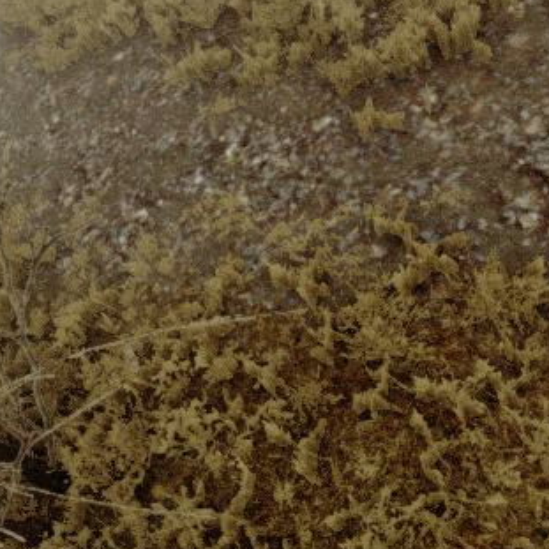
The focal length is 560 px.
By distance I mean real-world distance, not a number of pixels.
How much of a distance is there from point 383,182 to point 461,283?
1.48 metres

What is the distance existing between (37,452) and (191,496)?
170cm

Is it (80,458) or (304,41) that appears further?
(304,41)

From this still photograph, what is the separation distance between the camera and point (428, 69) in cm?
598

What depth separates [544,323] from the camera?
171 inches

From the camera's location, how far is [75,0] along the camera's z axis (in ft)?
26.9

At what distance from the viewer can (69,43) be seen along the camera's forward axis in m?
7.94

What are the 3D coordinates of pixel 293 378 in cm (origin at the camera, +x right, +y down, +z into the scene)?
(13, 87, 490)

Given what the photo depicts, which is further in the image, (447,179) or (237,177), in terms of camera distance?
(237,177)

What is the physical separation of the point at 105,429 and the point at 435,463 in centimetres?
273

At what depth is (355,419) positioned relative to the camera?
4.62 m

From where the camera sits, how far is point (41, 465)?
4769 millimetres

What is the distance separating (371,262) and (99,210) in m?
3.28

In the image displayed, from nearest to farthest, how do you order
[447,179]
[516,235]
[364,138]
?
[516,235] < [447,179] < [364,138]

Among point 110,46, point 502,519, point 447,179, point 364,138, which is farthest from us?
point 110,46

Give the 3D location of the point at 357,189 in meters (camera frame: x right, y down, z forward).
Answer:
(0.76, -0.83, 5.57)

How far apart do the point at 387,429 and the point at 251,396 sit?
1131 mm

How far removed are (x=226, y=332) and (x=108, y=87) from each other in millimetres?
4363

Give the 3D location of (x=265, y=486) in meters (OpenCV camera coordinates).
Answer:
(-0.10, 1.66, 4.57)

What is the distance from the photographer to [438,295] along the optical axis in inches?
190

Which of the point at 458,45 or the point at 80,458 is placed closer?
the point at 80,458

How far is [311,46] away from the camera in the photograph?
6.28 m

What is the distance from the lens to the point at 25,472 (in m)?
4.66
